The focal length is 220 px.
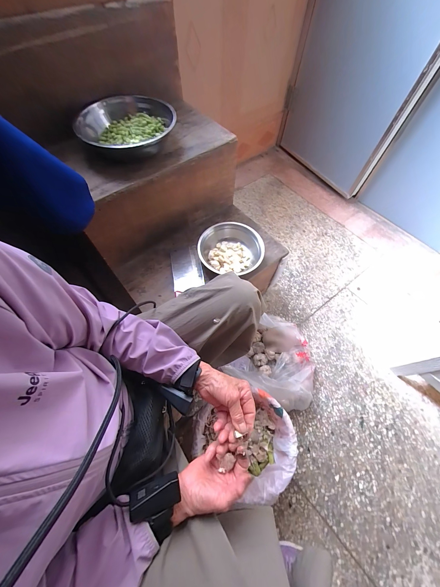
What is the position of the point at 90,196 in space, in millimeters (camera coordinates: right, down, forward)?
(-296, -222, 509)

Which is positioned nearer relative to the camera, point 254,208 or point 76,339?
point 76,339

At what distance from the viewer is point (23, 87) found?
554 mm

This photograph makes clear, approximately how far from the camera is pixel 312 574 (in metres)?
0.367

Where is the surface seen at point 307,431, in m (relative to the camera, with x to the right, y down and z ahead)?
(0.292, 0.462, 0.744)

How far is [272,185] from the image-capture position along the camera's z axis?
4.220 ft

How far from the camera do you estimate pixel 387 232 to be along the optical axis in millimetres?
1155

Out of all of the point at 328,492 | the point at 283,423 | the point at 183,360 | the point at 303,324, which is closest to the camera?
the point at 183,360

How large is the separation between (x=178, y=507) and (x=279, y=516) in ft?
1.686

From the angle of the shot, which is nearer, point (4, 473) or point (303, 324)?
point (4, 473)

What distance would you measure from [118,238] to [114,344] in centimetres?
37.5

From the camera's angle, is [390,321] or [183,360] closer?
[183,360]

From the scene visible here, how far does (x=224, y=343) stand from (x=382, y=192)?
52.08 inches

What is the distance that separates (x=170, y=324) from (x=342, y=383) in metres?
0.712

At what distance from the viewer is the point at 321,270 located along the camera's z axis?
1.044 m

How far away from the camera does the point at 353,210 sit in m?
1.211

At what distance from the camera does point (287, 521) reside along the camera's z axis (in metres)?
0.642

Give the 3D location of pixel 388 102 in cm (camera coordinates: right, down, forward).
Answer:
(102.5, -115.8, 134.9)

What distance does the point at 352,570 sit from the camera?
59.7cm

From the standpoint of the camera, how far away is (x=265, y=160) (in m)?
1.407

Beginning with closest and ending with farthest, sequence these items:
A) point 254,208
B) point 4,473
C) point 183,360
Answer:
point 4,473, point 183,360, point 254,208

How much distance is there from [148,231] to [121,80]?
413mm

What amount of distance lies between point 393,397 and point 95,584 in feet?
3.071
